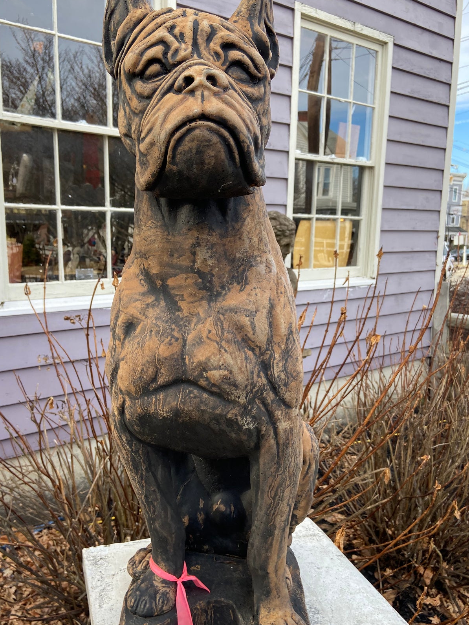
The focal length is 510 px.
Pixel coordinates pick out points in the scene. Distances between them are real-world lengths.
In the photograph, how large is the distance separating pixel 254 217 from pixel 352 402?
91.5 inches

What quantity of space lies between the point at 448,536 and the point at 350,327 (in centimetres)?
249

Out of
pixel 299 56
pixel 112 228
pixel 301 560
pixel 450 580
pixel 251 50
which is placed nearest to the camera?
pixel 251 50

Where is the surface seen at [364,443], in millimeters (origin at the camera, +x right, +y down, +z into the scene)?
(726, 736, 2841)

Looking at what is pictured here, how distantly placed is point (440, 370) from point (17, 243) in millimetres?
2920

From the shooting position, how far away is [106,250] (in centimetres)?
337

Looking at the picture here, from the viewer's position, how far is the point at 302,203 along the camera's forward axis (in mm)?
4519

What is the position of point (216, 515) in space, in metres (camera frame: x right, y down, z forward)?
(-0.05, 0.55, 1.36)

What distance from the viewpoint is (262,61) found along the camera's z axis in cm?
102

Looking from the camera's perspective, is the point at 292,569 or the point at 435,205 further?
the point at 435,205

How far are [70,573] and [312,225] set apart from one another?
340cm

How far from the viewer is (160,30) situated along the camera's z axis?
98 centimetres

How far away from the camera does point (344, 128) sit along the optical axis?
15.2 feet

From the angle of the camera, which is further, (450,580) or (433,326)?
(433,326)

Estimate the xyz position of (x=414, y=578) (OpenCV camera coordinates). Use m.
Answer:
(0.87, 1.29, 2.44)

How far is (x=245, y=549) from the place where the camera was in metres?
1.43

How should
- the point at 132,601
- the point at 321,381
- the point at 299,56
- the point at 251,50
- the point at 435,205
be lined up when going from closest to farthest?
the point at 251,50, the point at 132,601, the point at 321,381, the point at 299,56, the point at 435,205

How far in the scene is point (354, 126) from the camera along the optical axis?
4706 millimetres

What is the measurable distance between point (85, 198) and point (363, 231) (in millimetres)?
2711

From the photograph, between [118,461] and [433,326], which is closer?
[118,461]

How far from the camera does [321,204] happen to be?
4641 mm

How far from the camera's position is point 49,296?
123 inches

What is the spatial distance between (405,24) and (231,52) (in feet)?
14.9
